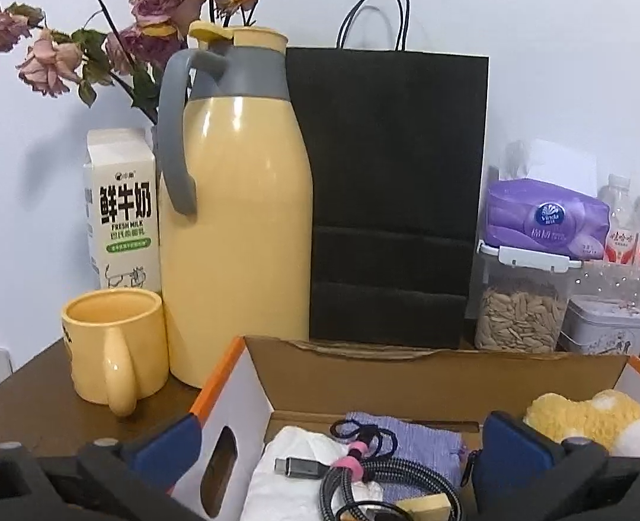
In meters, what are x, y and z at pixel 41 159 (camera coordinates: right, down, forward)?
(-0.468, -0.181, 0.626)

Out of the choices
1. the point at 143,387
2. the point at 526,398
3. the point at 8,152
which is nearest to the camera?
the point at 526,398

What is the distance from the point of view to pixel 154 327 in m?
0.356

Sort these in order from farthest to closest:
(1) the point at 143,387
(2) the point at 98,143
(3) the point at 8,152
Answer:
(3) the point at 8,152 > (2) the point at 98,143 > (1) the point at 143,387

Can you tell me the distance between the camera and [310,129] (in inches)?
18.39

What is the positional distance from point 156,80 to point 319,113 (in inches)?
7.67

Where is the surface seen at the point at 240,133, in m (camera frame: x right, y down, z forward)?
(-0.062, -0.100, 0.335)

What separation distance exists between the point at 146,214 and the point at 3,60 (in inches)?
20.93

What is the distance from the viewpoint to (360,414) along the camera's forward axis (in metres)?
0.321

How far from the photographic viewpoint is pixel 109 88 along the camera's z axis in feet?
1.932

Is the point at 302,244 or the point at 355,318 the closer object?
the point at 302,244

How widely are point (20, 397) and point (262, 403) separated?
9.37 inches

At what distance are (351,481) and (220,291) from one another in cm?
18.6

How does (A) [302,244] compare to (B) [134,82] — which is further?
(B) [134,82]

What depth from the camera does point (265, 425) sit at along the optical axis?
1.022ft

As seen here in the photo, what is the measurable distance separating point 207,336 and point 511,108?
0.462 m

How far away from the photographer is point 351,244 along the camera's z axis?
481 millimetres

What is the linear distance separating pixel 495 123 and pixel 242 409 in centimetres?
46.6

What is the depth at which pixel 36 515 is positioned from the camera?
0.054 m

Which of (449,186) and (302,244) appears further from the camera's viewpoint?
(449,186)

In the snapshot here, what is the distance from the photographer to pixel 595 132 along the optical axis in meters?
0.506

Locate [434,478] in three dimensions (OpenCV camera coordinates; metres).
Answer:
(0.070, 0.133, 0.241)

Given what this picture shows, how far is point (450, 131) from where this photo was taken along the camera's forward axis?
433 millimetres
